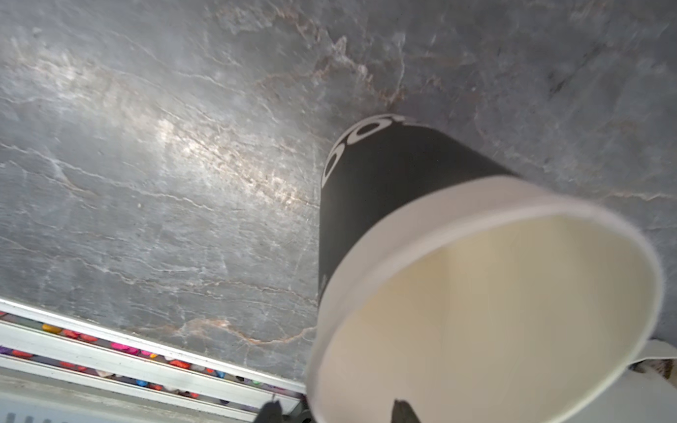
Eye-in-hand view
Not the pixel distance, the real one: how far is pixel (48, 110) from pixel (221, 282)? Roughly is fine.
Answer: 110 mm
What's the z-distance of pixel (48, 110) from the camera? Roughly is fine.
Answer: 141 mm
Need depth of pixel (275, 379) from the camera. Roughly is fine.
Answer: 243 mm
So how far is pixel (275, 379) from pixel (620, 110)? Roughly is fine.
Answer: 265 mm
